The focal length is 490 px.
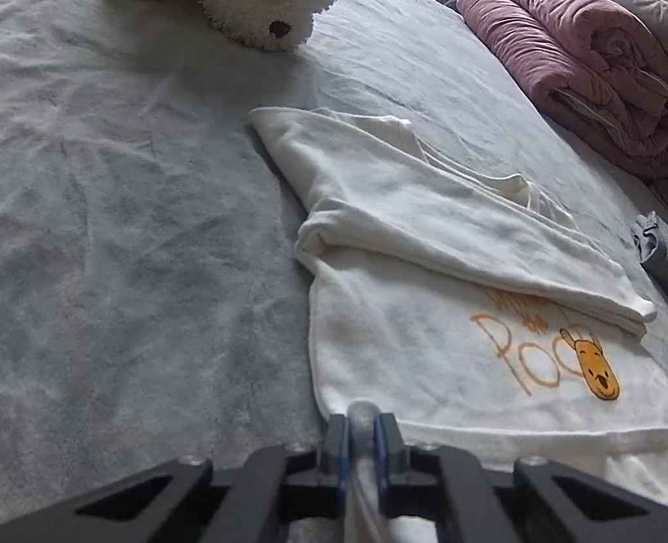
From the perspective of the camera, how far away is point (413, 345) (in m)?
0.225

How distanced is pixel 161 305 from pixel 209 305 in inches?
0.77

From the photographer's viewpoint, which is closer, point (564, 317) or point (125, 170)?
point (125, 170)

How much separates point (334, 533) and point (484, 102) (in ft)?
2.133

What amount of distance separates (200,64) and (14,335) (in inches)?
9.86

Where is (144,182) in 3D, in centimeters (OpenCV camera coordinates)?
(-8.9, -4.3, 21.4)

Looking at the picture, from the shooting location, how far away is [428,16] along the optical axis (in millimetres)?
999

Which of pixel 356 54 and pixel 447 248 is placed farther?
pixel 356 54

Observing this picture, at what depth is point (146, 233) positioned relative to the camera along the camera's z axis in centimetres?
19.5

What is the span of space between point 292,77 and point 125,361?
0.295 m

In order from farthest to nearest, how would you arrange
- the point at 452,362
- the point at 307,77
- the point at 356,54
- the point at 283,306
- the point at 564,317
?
the point at 356,54 → the point at 307,77 → the point at 564,317 → the point at 452,362 → the point at 283,306

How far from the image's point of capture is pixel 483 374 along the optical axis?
0.778 feet

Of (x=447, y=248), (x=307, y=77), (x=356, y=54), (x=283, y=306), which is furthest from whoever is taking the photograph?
(x=356, y=54)

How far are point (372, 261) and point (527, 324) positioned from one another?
121mm

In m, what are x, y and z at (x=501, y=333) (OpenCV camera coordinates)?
(0.098, 0.036, 0.272)

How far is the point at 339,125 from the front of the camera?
0.313 metres

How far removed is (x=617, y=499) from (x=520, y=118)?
72.9 cm

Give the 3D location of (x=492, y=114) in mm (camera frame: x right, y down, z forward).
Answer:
(218, -222, 631)

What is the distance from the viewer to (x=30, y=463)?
0.372 ft

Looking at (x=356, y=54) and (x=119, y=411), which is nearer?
(x=119, y=411)

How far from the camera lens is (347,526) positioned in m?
0.143

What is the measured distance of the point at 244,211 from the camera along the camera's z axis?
0.234 meters

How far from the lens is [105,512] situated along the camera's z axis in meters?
0.073
